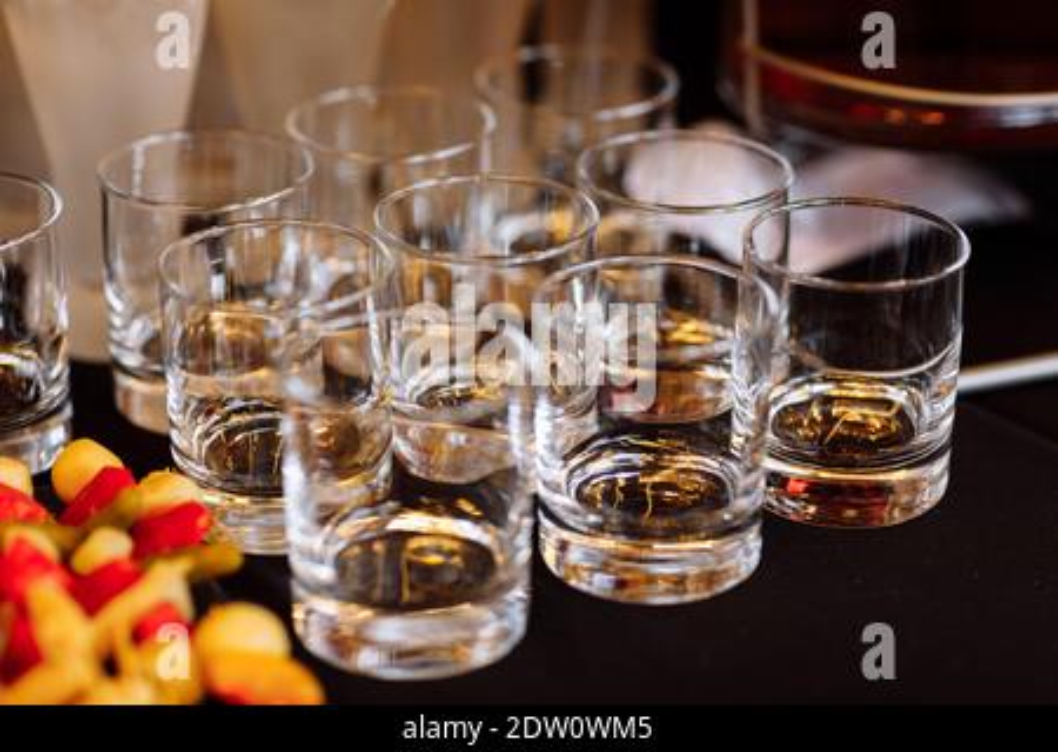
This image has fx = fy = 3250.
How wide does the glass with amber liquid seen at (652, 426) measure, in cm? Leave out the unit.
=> 6.8
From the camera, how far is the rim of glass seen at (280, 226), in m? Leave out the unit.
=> 1.023
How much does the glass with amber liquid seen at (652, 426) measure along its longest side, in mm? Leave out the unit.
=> 104
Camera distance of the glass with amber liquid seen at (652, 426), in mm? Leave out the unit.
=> 996
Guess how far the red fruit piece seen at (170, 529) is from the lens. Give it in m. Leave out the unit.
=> 0.950
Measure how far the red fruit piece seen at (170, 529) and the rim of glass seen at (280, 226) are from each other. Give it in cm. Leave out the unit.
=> 12.0
